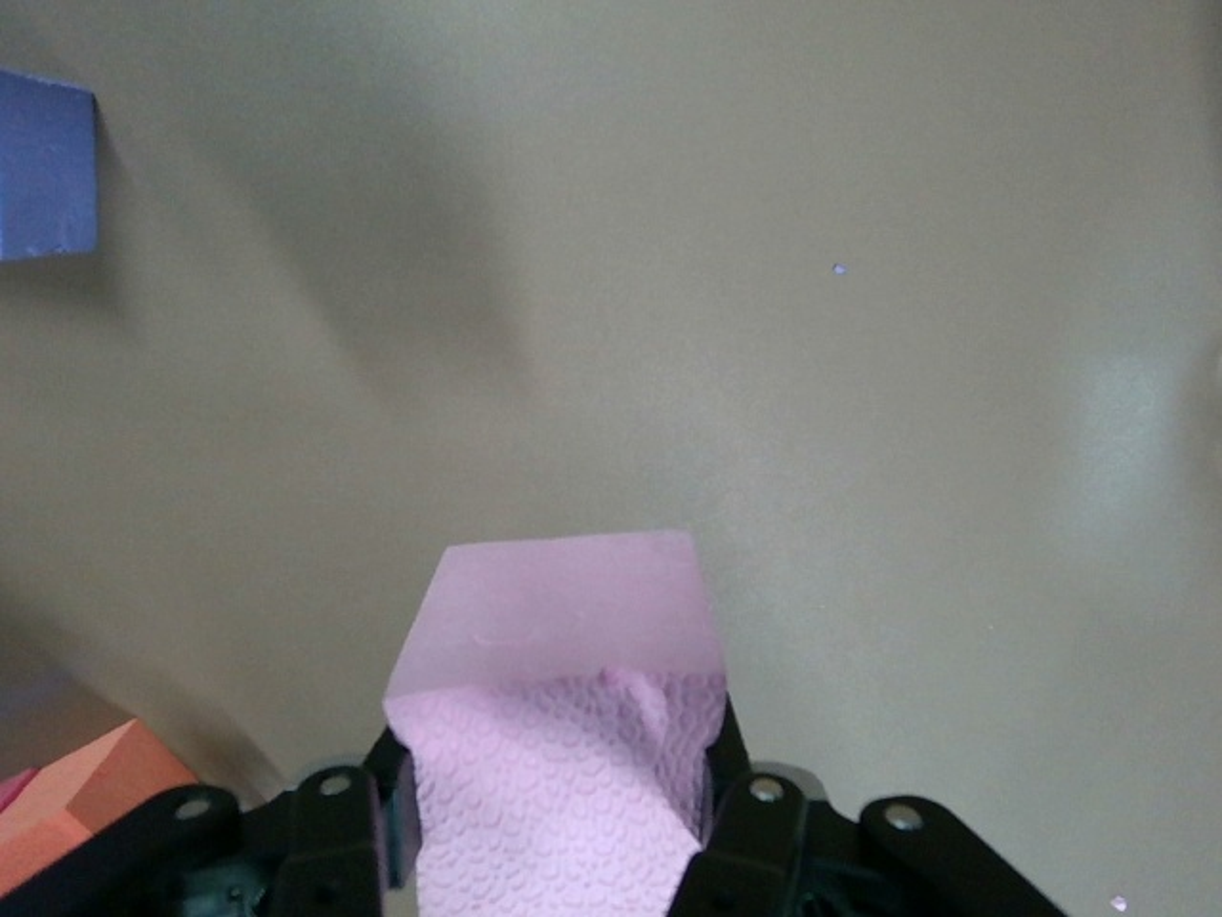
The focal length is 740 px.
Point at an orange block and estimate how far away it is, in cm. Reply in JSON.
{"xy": [96, 784], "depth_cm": 33.3}
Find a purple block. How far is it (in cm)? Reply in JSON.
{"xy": [48, 161], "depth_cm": 26.2}
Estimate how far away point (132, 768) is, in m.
0.353
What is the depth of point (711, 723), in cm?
12.9
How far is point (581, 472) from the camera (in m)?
0.351
